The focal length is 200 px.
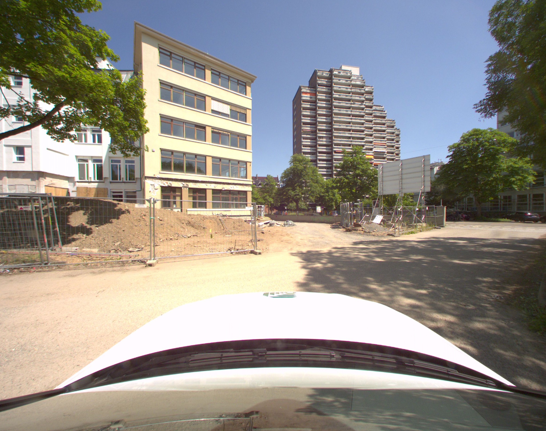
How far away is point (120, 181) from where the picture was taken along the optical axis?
1053 inches

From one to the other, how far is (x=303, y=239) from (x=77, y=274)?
10.2 meters

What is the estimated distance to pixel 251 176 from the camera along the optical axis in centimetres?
2994

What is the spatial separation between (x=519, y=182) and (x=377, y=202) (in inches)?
775

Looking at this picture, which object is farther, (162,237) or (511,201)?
(511,201)

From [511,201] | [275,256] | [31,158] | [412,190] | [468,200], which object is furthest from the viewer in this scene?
[468,200]

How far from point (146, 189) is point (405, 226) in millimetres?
26428

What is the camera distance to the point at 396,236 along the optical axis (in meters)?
13.4

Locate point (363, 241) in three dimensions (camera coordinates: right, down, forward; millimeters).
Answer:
(4830, 1524, 11450)

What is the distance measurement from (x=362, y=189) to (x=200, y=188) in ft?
73.2

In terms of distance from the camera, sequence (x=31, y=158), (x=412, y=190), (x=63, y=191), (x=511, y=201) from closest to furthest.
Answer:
(x=412, y=190) < (x=31, y=158) < (x=63, y=191) < (x=511, y=201)

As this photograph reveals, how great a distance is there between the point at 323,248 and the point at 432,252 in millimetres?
4113

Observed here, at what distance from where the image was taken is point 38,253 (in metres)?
6.27

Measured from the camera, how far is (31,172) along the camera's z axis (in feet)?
73.2

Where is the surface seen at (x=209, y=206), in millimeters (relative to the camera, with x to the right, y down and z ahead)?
(-8674, -992, 26319)

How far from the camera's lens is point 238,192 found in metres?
28.8

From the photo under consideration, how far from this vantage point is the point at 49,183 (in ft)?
76.9

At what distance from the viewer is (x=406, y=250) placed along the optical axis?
27.4 ft

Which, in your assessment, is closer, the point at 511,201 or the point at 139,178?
the point at 139,178

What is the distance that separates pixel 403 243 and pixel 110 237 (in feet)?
46.3

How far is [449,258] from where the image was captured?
6.67 metres

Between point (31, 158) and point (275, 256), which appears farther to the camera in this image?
point (31, 158)

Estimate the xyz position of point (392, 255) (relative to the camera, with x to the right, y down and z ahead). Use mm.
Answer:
(4157, 1475, 7362)
